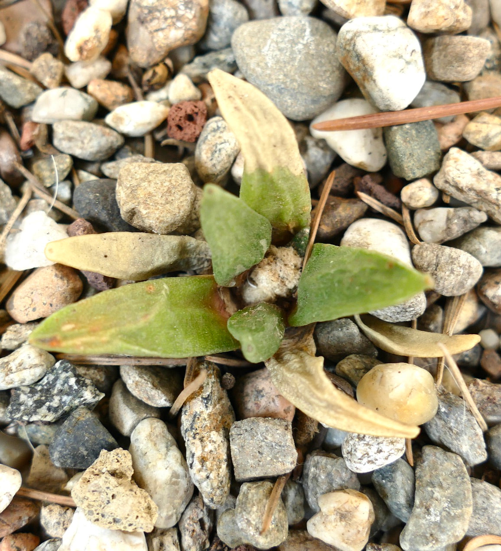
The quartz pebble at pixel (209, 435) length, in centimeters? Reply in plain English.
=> From one end to the other, the quartz pebble at pixel (209, 435) is roughly 1.7 cm.
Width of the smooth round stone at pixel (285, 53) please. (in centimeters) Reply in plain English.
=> Edge to edge, the smooth round stone at pixel (285, 53) spans 1.6 cm.
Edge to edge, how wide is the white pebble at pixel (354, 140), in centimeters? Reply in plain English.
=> Measured across, the white pebble at pixel (354, 140) comes to 0.8 cm.
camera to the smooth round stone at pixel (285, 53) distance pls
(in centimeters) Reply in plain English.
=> Looking through the camera, the smooth round stone at pixel (285, 53) is about 8.2 cm away.
